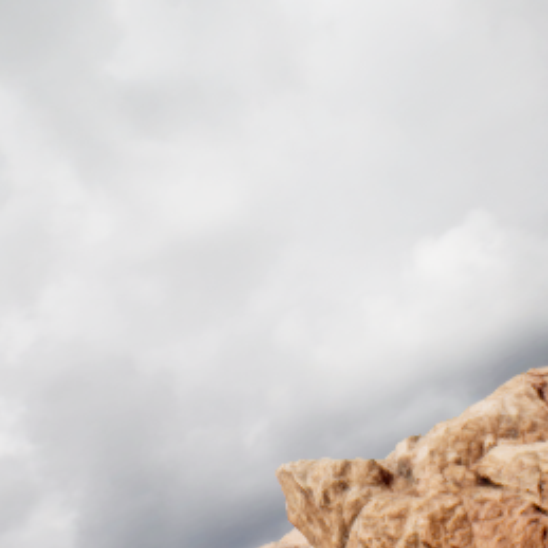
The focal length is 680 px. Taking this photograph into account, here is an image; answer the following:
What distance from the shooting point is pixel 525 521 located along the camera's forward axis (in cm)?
7035

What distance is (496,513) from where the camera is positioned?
71977 millimetres

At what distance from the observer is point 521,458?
267ft

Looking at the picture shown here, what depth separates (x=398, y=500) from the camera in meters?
77.7

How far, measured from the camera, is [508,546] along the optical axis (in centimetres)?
6909

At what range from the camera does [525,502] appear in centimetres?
7282
